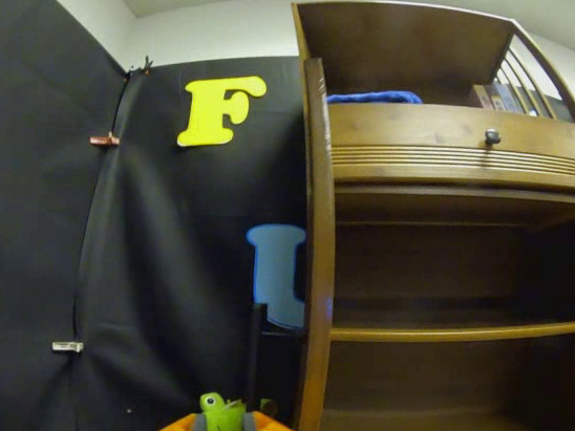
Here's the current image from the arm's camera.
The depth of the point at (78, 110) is 0.82 m.
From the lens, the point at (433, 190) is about 0.46 m away.
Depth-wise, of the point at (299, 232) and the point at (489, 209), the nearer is the point at (489, 209).
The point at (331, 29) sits 0.76 m from the camera.
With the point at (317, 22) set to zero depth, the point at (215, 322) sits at 0.14 m.
